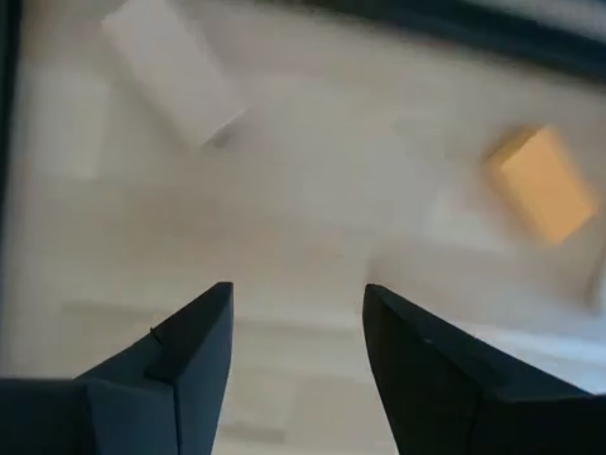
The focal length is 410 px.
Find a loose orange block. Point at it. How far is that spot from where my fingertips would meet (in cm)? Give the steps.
Where the fingertips would meet: at (295, 303), depth ≈ 11.0 cm
Loose orange block: at (540, 185), depth ≈ 23.0 cm
Forward = object depth − fingertip depth = 23.0 − 11.0 = 12.0 cm
Right of the fingertips ≈ 15.1 cm
Down from the fingertips ≈ -4.6 cm
Total distance = √(forward² + right² + down²) = √(12.0² + 15.1² + (-4.6)²) = 19.8 cm
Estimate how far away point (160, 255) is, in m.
0.215
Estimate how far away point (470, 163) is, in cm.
23.2
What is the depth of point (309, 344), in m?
0.240
